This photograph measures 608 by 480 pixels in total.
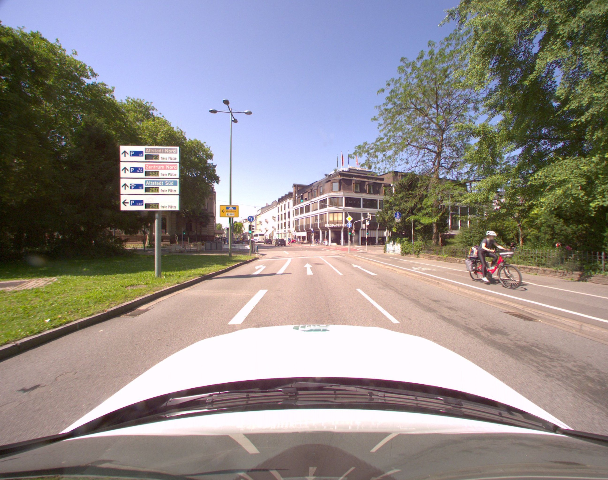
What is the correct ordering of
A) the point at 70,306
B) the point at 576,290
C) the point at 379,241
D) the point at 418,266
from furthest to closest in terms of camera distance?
the point at 379,241, the point at 418,266, the point at 576,290, the point at 70,306

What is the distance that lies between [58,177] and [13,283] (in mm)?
8160

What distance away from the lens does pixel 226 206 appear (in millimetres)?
18785

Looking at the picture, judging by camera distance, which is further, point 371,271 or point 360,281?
point 371,271

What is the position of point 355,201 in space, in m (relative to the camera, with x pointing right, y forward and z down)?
(10.56, 50.68, -8.18)

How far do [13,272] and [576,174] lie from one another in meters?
19.5

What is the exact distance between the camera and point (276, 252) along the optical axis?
92.4 feet

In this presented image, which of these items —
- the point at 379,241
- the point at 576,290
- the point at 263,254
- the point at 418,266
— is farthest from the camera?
the point at 379,241

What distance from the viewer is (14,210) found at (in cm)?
1328

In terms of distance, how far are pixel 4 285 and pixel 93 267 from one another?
4.68m

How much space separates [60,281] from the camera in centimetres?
670

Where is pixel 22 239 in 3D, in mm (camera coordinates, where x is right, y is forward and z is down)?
(-17410, 13872, 70)

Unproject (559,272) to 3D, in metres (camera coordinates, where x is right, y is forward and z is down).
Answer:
(9.21, 8.33, 1.21)

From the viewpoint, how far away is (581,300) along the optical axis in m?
5.33

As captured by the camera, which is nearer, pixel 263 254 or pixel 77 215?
pixel 77 215

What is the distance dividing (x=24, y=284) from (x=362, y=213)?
49.8 meters

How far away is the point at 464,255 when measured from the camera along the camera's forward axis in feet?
26.7

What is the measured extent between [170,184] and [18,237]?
44.3ft

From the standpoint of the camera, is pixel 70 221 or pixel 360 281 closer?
pixel 360 281

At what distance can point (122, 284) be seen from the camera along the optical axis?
273 inches

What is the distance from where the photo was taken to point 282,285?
25.3 feet

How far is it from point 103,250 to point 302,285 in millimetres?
15351

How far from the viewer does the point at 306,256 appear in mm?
22438
